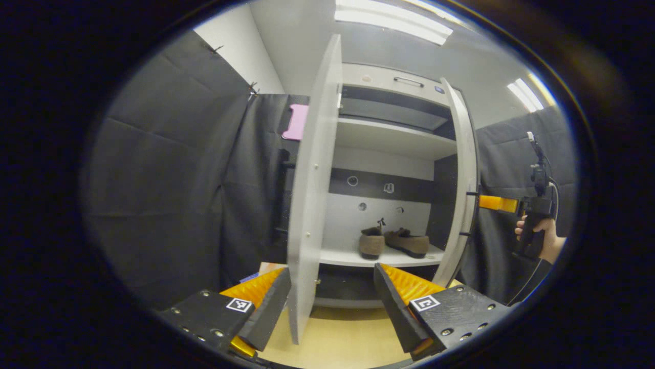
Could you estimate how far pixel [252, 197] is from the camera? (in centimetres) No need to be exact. 100
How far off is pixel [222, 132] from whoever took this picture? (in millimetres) 925
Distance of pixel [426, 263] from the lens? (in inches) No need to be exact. 16
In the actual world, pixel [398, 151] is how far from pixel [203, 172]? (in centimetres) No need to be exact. 109
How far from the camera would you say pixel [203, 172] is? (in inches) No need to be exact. 31
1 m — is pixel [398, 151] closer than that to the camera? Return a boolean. true
